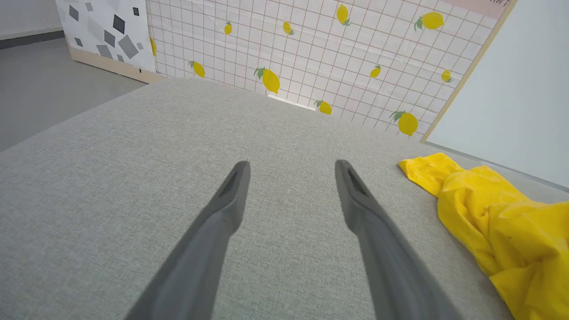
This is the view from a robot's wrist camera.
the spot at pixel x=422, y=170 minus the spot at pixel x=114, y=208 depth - 12.2 centimetres
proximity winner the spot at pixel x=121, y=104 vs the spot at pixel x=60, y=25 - the spot at pixel x=121, y=104
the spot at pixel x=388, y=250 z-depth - 6.3 centimetres
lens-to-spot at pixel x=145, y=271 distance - 15.0 centimetres
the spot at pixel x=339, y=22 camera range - 73.9 centimetres
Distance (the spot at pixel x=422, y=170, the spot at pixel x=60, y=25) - 209.5 centimetres
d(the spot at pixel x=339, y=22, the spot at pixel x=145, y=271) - 84.3 centimetres
